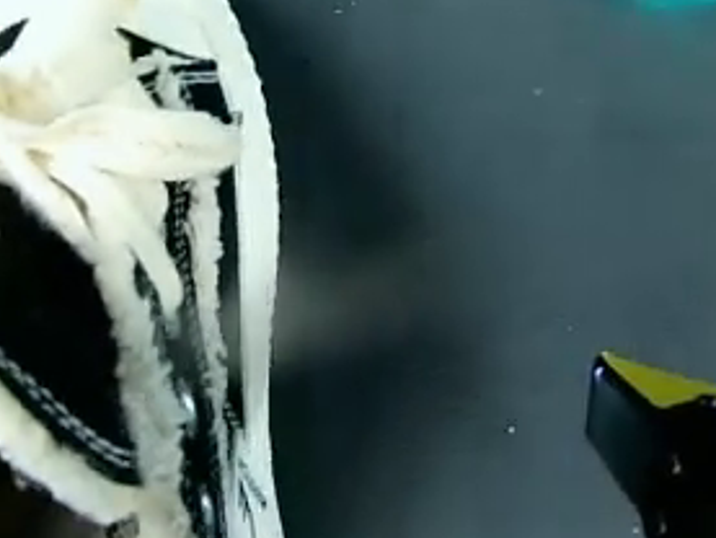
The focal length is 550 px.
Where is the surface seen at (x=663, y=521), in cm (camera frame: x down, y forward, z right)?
(4.5, 7.5, 5.0)

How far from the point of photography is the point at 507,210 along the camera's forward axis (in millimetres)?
173

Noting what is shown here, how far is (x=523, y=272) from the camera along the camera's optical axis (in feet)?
0.572

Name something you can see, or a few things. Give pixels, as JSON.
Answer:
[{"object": "shoe", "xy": [55, 283]}]

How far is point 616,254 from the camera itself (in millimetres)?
175

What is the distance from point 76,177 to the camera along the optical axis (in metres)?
0.084

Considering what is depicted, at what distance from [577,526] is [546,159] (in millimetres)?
138

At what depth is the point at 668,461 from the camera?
7.4cm

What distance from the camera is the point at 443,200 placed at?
17.3 centimetres

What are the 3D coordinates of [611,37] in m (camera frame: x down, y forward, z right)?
(-0.083, 0.172, 0.094)

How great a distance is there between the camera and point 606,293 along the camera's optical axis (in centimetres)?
17.5

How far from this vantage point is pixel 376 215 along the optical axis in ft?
0.565

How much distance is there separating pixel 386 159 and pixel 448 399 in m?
0.081

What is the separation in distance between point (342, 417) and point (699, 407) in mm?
118

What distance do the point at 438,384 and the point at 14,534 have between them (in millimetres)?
138
